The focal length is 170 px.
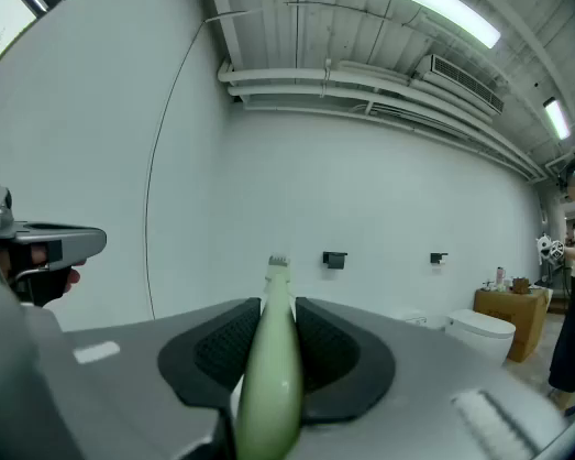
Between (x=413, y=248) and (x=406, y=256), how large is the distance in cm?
12.4

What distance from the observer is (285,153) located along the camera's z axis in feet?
4.82

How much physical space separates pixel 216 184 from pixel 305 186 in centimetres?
82.6

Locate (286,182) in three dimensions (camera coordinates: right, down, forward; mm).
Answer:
(-8, -426, 1435)

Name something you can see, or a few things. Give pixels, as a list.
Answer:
- green handle [269,376]

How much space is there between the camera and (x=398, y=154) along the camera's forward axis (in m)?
1.49

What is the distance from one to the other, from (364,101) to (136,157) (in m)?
2.05

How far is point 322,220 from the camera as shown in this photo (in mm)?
1399

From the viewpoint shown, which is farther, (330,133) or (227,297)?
(330,133)

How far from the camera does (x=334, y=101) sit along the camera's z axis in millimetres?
1572

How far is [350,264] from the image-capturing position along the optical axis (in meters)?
1.36

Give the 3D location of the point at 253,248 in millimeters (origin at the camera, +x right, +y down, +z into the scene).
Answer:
(-284, 154, 1369)

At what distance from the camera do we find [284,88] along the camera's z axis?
47.70 inches

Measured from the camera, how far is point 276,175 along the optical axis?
144.1 cm

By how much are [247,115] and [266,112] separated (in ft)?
0.68

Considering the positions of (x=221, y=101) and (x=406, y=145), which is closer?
(x=221, y=101)

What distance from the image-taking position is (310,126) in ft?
4.96
